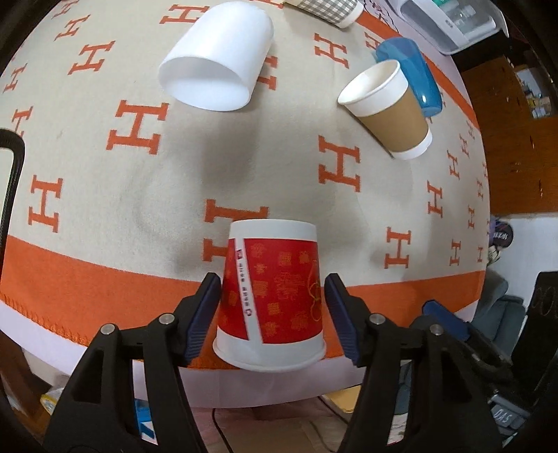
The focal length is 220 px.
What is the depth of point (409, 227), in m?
0.218
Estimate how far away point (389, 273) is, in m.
0.206
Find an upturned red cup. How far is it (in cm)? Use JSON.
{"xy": [270, 299], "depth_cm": 10.0}
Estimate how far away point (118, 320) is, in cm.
12.2
